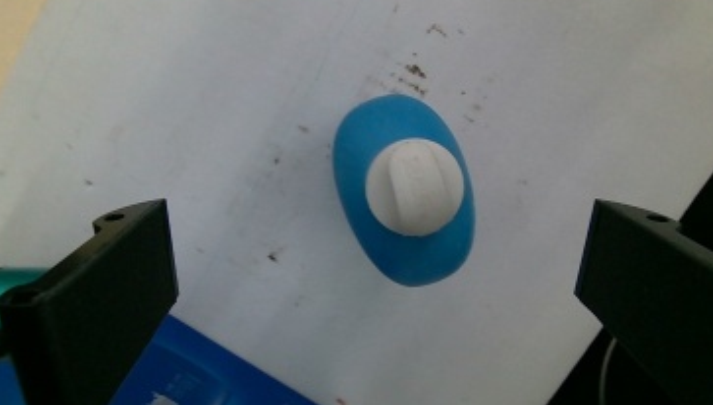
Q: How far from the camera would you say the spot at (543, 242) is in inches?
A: The spot at (543, 242) has a depth from the camera of 13.3 inches.
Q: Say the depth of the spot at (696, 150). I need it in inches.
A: In this image, the depth of the spot at (696, 150) is roughly 13.2 inches.
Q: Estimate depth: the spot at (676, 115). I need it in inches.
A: Judging by eye, the spot at (676, 115) is 13.1 inches from the camera.
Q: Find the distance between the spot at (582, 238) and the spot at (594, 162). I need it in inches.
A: Measured point to point, the spot at (582, 238) and the spot at (594, 162) are 2.4 inches apart.
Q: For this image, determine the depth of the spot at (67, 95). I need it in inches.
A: From the viewpoint of this photo, the spot at (67, 95) is 12.3 inches away.
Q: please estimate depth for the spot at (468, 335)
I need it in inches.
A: From the lens, the spot at (468, 335) is about 13.6 inches away.
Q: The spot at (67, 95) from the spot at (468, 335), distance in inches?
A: Measured in 3D, the distance from the spot at (67, 95) to the spot at (468, 335) is 14.3 inches.
